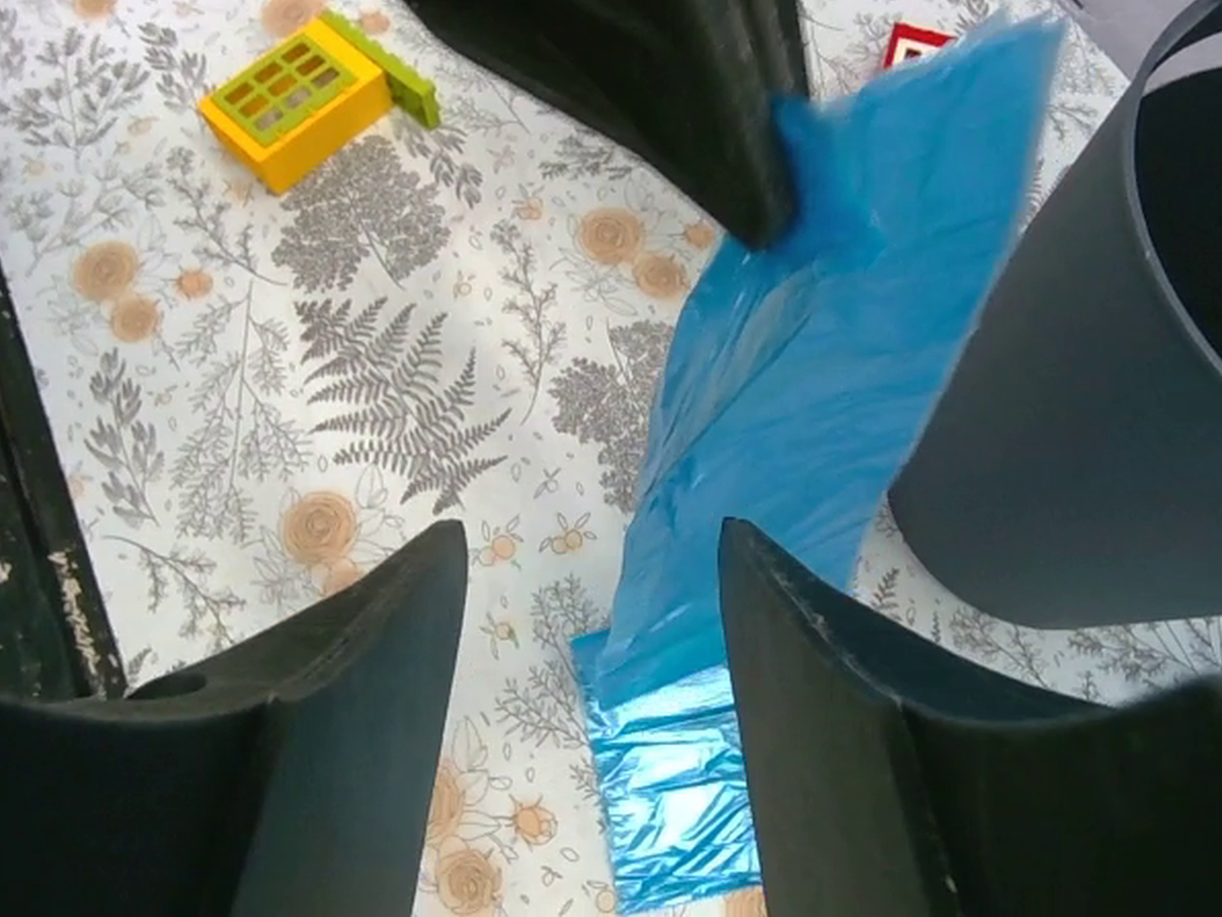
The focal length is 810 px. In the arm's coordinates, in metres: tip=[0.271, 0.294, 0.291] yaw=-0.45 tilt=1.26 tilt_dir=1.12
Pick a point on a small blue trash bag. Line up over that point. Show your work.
Small blue trash bag: pixel (819, 341)
Spot straight below the gripper: (596, 679)
Error right in the image ≈ 0.041 m
Error up in the image ≈ 0.031 m
Image right, in the arm's axes = (cos(yaw), sin(yaw)) = (cos(-0.45), sin(-0.45)) = (0.900, -0.435)
Image up, in the arm's axes = (-sin(yaw), cos(yaw)) = (0.435, 0.900)
Move = error right × image right + error up × image up = 0.041 × (0.900, -0.435) + 0.031 × (0.435, 0.900) = (0.050, 0.010) m
New position = tip + move = (0.271, 0.294) + (0.050, 0.010) = (0.321, 0.304) m
Length of the move = √(0.050² + 0.010²) = 0.051 m
Already lined up (within 0.02 m)? 0.051 ≥ 0.02, so no
